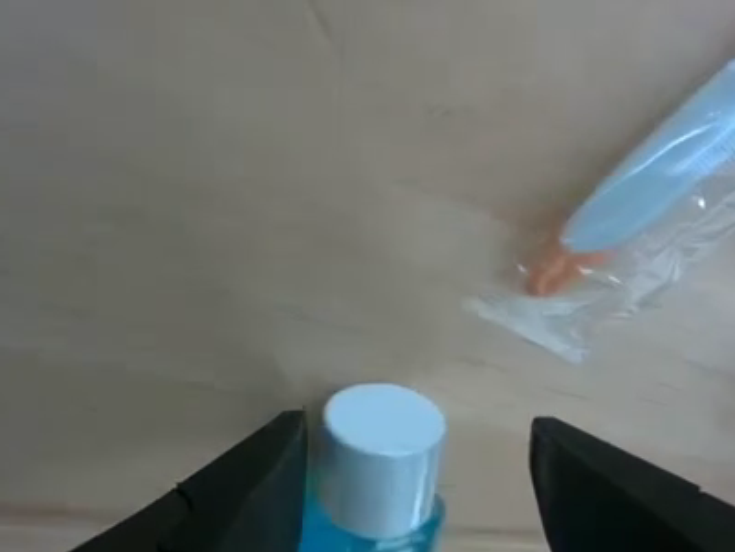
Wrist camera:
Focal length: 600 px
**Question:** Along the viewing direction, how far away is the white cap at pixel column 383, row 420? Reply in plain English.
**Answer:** The camera's distance to the white cap at pixel column 383, row 420 comes out to 109 millimetres.

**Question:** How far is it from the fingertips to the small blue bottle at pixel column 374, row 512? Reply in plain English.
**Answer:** Distance from the fingertips to the small blue bottle at pixel column 374, row 512: 16 millimetres.

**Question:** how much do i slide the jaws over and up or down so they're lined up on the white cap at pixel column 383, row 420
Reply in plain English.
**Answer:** To line the gripper up with the white cap at pixel column 383, row 420, it should move 7 millimetres to the left and 3 millimetres up.

